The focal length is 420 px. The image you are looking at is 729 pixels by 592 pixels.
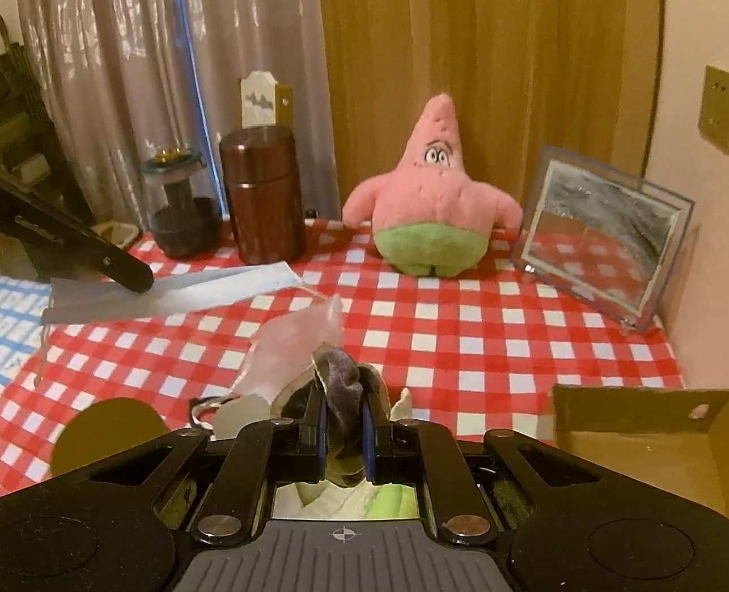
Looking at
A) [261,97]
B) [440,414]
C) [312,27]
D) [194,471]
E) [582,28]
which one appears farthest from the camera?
[312,27]

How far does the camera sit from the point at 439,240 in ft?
1.720

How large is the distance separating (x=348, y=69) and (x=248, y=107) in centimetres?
79.4

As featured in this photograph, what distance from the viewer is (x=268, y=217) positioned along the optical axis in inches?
23.06

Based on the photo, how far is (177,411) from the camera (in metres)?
0.415

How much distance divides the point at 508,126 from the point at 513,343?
0.324m

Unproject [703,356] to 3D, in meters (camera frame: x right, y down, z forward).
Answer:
(0.395, 0.067, 0.373)

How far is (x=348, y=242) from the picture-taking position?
26.01 inches

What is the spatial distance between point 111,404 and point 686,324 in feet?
1.999

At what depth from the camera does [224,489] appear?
69 millimetres

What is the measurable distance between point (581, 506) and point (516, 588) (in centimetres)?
2.4

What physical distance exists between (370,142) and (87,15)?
1.664 meters

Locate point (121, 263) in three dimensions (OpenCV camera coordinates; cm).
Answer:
(-14.1, -1.9, 21.9)

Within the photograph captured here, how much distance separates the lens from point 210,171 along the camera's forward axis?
0.649m

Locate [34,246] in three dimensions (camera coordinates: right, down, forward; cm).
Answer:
(-16.3, -2.6, 16.4)

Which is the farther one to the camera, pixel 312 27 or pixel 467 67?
pixel 312 27

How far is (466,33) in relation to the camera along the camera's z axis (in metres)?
0.502

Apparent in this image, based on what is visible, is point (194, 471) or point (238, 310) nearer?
point (194, 471)

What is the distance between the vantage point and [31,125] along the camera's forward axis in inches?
63.00

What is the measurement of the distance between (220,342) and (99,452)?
281 mm

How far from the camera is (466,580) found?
4.9cm

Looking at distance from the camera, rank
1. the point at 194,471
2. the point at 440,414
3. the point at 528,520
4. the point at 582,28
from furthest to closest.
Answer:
the point at 582,28, the point at 440,414, the point at 194,471, the point at 528,520

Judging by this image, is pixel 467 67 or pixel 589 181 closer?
pixel 589 181
